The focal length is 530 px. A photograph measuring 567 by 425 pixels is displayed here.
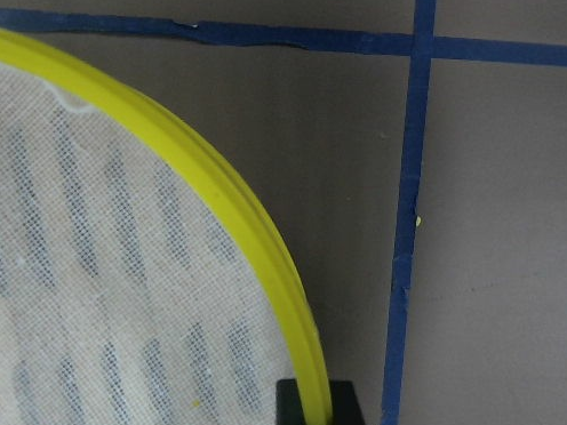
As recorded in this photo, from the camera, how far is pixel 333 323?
0.27 meters

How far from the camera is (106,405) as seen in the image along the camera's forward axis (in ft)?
0.55

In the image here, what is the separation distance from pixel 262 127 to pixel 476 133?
0.10 metres

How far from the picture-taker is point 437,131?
0.26m

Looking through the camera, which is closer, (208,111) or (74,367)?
(74,367)

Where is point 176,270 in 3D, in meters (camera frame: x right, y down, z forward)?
(-0.032, 0.017, 0.158)

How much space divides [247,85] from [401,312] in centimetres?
13.8

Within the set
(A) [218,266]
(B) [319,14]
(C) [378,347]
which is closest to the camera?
(A) [218,266]

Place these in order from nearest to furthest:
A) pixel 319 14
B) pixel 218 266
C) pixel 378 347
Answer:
pixel 218 266
pixel 319 14
pixel 378 347

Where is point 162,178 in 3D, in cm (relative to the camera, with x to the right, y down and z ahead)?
(-3.4, -1.0, 15.0)

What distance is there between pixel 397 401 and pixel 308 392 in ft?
0.56

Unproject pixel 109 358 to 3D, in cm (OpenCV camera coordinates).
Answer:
(-5.4, 4.6, 16.5)

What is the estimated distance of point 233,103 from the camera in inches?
9.79

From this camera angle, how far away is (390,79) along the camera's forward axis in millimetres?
254

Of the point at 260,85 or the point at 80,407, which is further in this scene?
the point at 260,85

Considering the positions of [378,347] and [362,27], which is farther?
[378,347]

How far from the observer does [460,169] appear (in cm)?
26.5

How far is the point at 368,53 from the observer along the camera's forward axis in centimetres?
25.1

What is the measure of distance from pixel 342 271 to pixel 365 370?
56 millimetres

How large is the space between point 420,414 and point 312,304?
0.09 metres

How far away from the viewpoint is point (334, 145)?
257 millimetres

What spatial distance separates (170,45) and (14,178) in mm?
114

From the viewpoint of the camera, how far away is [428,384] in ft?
0.93
